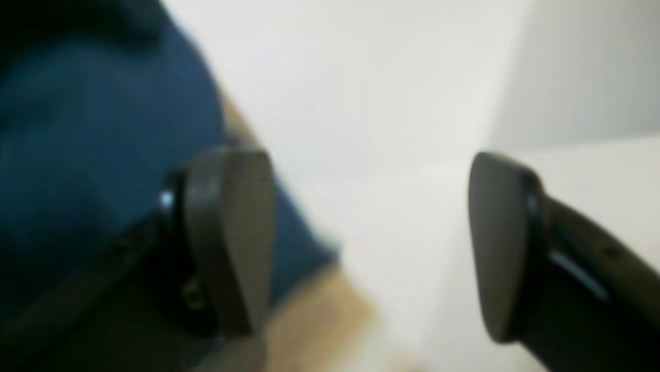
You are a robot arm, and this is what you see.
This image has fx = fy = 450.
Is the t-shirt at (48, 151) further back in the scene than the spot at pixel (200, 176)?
yes

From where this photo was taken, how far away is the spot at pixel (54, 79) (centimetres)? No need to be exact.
20

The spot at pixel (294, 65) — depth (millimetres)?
230

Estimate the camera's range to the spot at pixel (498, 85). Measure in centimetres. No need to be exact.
24

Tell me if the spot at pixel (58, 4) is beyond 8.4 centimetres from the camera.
yes

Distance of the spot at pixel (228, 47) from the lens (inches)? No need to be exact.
9

